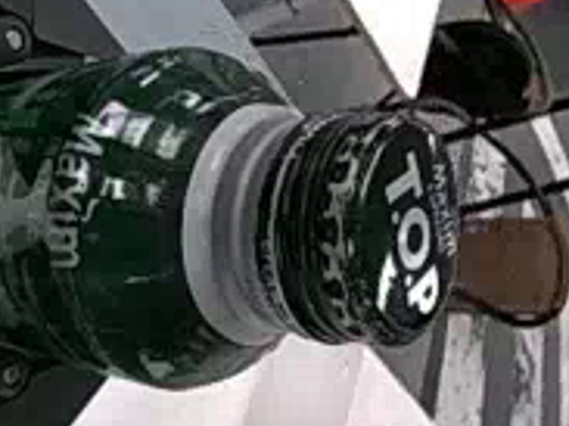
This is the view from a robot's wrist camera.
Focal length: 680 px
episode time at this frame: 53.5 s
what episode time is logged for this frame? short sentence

The logged episode time is 53.5 s.

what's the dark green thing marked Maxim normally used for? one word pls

Drinking

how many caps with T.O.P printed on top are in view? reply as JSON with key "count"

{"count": 1}

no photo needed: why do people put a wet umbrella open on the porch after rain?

So it dries out

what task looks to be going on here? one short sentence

The robot or hand-held gripper seems to be handling or reaching for a bottle.

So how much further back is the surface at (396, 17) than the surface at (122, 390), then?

75.0 centimeters.

